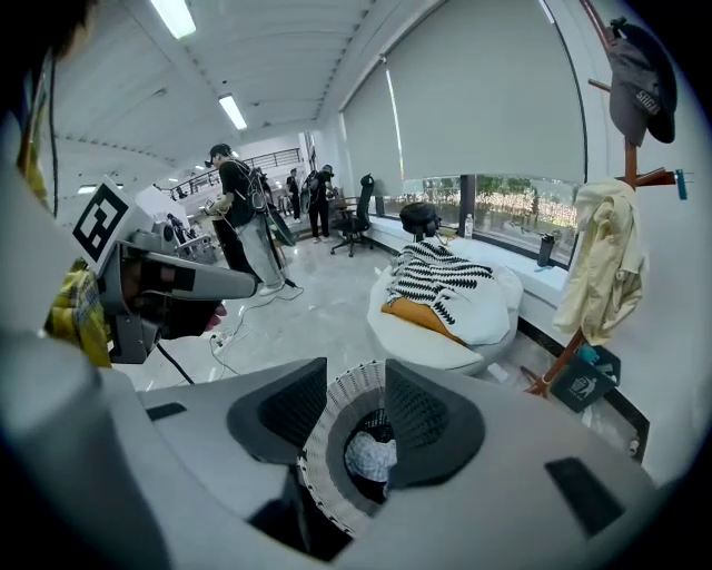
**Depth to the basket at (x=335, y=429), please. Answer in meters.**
Around 0.42 m

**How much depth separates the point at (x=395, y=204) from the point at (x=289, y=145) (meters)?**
Around 1.17 m

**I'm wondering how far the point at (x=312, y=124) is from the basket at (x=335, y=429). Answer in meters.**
Around 4.92 m

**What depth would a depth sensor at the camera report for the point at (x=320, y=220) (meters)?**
Around 3.22 m

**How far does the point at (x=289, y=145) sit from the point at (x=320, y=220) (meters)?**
Around 2.59 m

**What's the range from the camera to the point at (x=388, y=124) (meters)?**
Around 1.60 m

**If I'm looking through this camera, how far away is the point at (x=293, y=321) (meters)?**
Around 1.32 m

